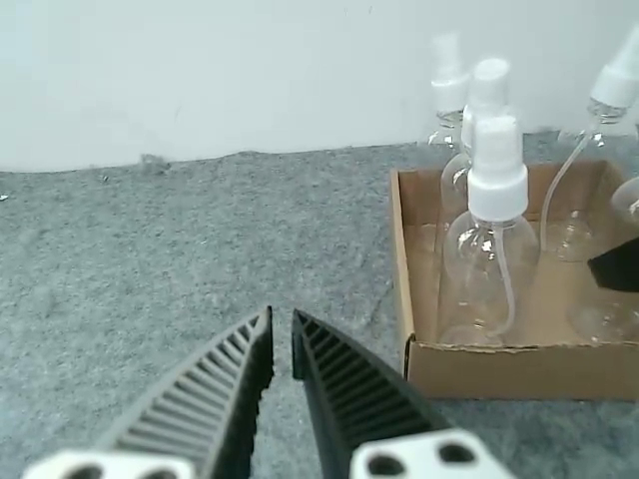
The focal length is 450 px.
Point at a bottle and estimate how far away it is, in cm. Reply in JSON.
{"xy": [491, 244], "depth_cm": 20.1}
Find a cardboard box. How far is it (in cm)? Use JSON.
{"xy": [553, 364], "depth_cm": 21.3}
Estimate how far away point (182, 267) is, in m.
0.35
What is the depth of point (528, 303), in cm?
28.9
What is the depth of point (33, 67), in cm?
43.4
